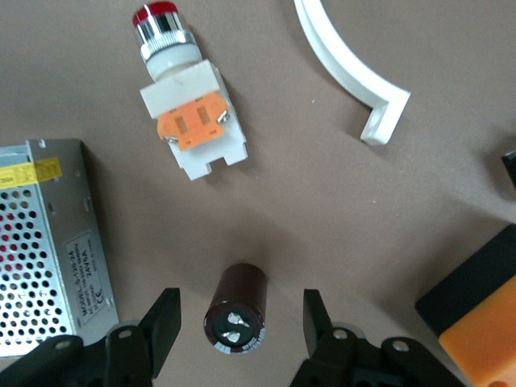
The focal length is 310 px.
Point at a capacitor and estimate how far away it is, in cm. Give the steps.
Location: (235, 314)
Edge pixels: (209, 307), (264, 309)
Size in the image = √((264 - 209)² + (309 - 307)²) = 55 px
True size ≈ 2.6 cm
Distance = focal length × true size / size in the image = 310 × 2.6 / 55 = 14.7 cm
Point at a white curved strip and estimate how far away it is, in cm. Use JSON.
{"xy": [388, 100], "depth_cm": 14.4}
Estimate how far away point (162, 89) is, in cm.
14.4
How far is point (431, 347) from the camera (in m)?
0.193
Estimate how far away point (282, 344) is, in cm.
19.9
